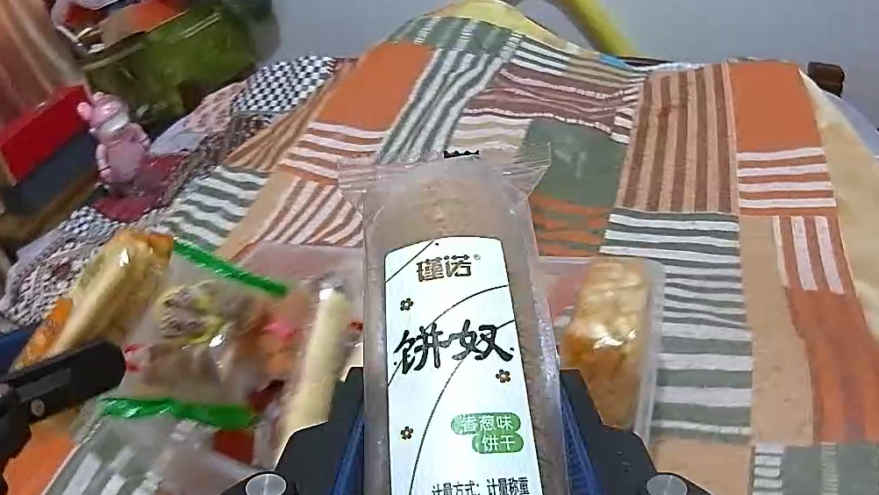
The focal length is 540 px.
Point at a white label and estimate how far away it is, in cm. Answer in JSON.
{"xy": [463, 459], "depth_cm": 8.3}
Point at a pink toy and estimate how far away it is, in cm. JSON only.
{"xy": [122, 149], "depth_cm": 97.1}
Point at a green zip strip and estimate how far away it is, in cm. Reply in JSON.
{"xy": [190, 253], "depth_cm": 28.1}
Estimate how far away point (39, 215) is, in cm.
88.9
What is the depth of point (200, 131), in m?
1.104
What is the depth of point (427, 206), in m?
0.114
